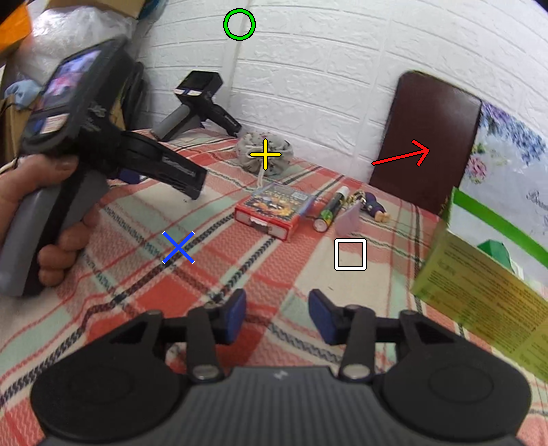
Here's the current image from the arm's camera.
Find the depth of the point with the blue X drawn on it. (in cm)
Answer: 19.3 centimeters.
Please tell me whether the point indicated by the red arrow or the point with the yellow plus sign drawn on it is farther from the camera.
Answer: The point indicated by the red arrow.
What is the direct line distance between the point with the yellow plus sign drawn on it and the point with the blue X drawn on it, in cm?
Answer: 18.4 centimeters.
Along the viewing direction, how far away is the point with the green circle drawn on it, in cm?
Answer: 43.2 centimeters.
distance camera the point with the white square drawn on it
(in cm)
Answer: 23.2 centimeters.
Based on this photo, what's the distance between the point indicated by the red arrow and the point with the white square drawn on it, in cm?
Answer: 30.5 centimeters.
